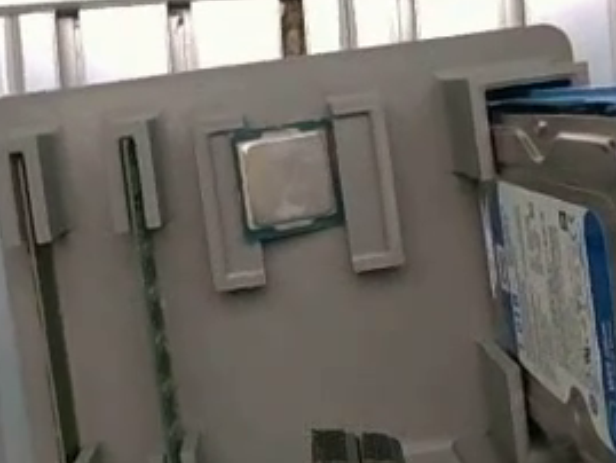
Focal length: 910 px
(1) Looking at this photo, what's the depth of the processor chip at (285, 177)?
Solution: roughly 306 millimeters
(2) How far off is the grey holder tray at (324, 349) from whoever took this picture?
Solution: roughly 324 millimeters
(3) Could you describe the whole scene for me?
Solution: A grey plastic holder with raised slots and brackets is keeping several computer parts in place. A square processor with a silvery metal top sits between two brackets, thin boards stand in slots to its left, and a hard drive with a white and blue label is on the right. Behind the holder is a bright background with upright bars, and part of a dark object shows at the bottom edge.
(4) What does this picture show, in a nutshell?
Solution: It shows computer parts, including a processor and a hard drive, held in a grey plastic holder.
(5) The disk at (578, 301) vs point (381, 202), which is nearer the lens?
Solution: the disk at (578, 301)
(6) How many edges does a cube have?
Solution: A cube has twelve edges.
